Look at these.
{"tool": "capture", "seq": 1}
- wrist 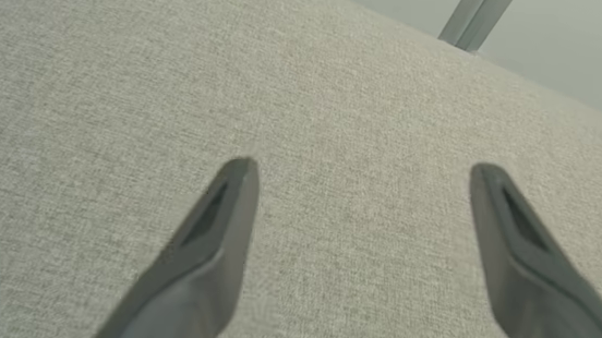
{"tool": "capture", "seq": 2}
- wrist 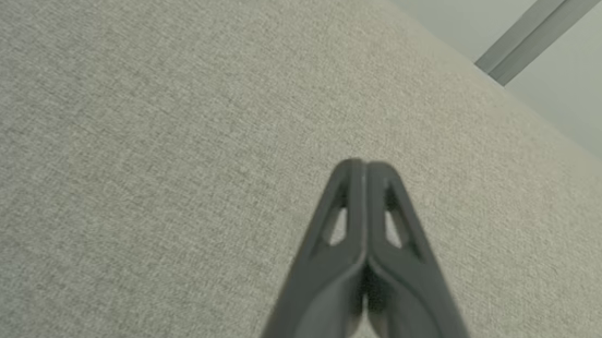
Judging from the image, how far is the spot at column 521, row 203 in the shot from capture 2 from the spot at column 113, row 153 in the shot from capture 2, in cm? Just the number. 24.6
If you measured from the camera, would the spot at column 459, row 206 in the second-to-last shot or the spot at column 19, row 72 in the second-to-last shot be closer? spot at column 19, row 72 in the second-to-last shot
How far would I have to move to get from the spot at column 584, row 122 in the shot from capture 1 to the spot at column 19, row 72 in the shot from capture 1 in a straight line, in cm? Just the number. 37.2
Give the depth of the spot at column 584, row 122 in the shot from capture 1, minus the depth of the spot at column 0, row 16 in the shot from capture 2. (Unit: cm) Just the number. 18.5
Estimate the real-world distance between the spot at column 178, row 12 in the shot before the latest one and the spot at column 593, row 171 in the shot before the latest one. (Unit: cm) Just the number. 27.9
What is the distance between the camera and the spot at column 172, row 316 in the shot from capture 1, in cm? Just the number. 7.8
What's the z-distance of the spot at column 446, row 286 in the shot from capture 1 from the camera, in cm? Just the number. 22.4
